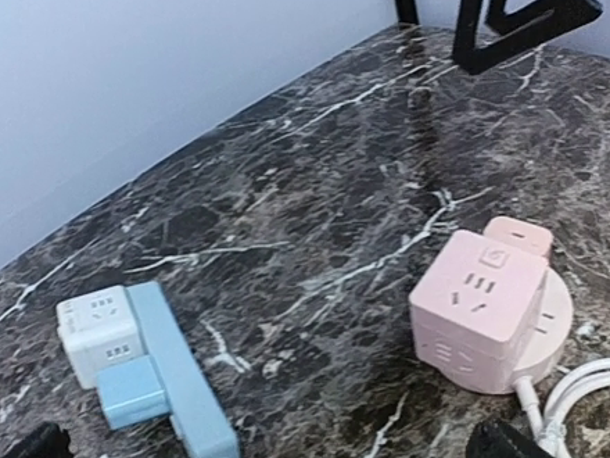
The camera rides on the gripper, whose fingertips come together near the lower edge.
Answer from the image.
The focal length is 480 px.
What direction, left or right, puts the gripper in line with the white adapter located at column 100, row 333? Left for the white adapter located at column 100, row 333.
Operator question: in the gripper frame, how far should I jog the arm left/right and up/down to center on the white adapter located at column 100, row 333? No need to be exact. It's 12 centimetres to the left and 13 centimetres down.
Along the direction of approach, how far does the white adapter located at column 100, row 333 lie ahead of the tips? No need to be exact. That'd be 19 centimetres.
